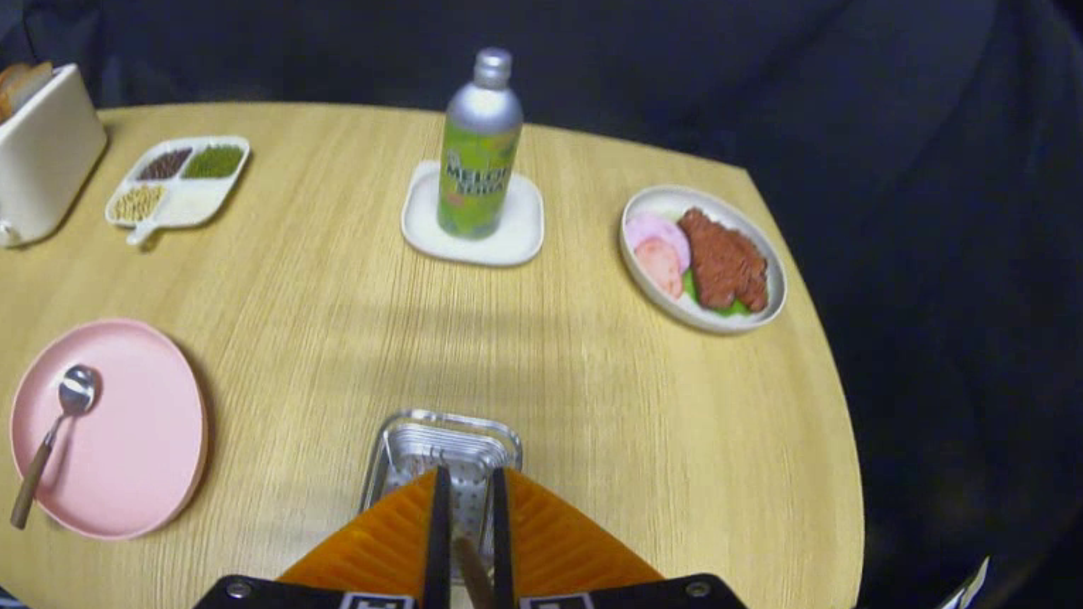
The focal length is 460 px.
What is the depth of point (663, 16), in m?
0.463
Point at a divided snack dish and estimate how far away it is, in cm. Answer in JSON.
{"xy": [183, 180], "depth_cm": 43.8}
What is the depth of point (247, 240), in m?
0.419
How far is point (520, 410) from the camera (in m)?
0.337
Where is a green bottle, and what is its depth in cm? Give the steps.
Position in the image: (482, 150)
Endpoints: (442, 137), (516, 149)
Size in the image = √((516 - 442)² + (149 - 137)²) = 75 px
True size ≈ 5.9 cm
Depth = focal length × true size / size in the image = 460 × 5.9 / 75 = 36.2 cm
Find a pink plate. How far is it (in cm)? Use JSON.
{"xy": [139, 456], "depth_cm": 26.4}
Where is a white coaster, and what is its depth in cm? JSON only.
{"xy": [474, 248], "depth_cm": 42.9}
